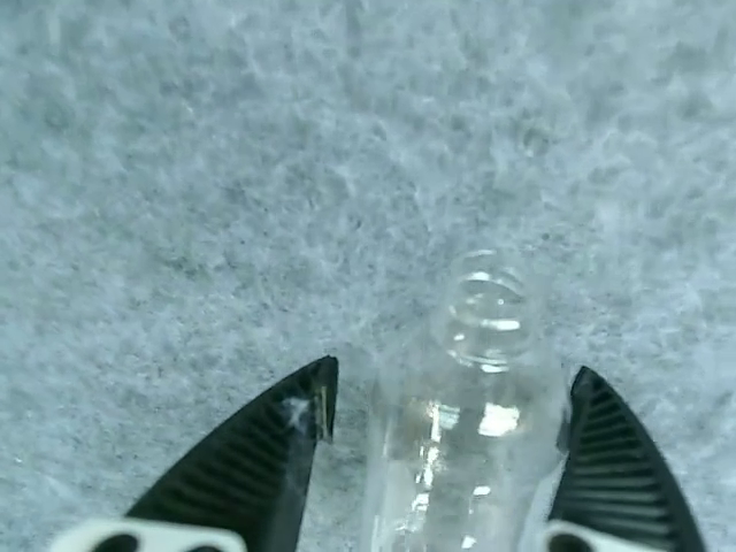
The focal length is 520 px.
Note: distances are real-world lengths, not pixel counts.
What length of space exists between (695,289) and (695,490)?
68 millimetres

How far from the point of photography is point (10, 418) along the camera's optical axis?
6.55 inches

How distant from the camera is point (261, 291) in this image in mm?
126

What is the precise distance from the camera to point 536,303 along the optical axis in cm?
11.6

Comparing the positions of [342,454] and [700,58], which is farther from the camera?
[342,454]

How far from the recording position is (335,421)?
14.2cm

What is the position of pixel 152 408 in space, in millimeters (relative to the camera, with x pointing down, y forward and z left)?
(39, 155, 68)

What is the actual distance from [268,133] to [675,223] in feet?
0.273

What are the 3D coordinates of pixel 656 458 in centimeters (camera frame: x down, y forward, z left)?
(3.0, 8.7, -4.6)

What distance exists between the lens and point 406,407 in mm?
130

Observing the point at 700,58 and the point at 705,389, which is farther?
the point at 705,389

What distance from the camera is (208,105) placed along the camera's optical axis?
0.103m

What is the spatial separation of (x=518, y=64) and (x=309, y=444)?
81 mm

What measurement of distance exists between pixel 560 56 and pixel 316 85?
0.044 m

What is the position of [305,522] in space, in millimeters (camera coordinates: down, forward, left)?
(83, 176, 26)

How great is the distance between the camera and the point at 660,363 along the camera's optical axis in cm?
12.1

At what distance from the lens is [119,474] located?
175 mm

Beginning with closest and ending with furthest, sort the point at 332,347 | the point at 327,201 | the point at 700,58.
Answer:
the point at 700,58
the point at 327,201
the point at 332,347

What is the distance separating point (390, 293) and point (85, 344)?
8.8 cm

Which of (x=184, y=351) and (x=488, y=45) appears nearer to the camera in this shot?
(x=488, y=45)

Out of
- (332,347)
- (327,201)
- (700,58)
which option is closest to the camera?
(700,58)

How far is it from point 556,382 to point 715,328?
3.6cm

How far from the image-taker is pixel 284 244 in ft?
0.386
